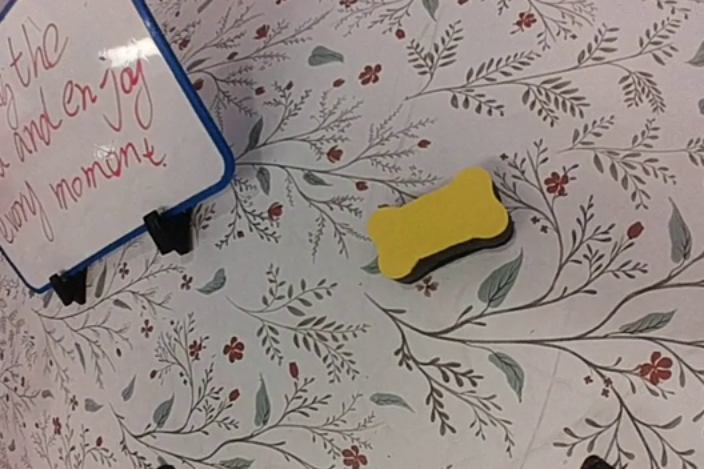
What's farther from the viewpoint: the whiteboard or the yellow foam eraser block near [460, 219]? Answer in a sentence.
Comparing the whiteboard with the yellow foam eraser block near [460, 219], the object at greater depth is the whiteboard.
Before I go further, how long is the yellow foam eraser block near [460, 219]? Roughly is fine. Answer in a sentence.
Judging from the image, the yellow foam eraser block near [460, 219] is about 7 centimetres long.
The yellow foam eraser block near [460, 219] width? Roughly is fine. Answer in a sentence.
The span of the yellow foam eraser block near [460, 219] from edge to edge is 3 centimetres.
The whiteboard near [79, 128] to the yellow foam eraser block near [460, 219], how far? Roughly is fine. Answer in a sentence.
A straight line from the whiteboard near [79, 128] to the yellow foam eraser block near [460, 219] would be 27 centimetres long.
